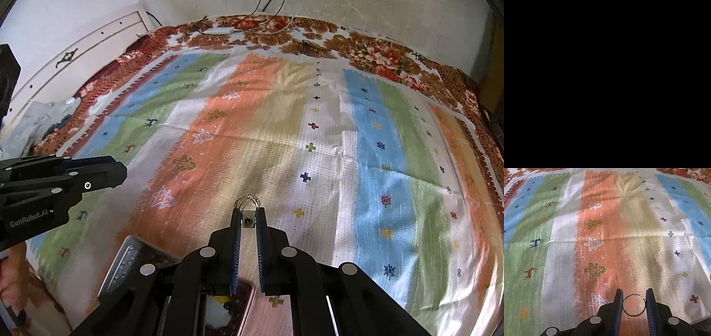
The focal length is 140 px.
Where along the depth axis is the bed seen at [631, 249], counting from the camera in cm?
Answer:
31.6 centimetres
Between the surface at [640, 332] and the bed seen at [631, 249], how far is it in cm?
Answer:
17.7 centimetres
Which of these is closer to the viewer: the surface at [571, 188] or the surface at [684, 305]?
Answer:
the surface at [684, 305]
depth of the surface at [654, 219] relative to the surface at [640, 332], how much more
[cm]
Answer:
16.5 centimetres
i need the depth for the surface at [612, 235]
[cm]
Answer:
33.9 centimetres
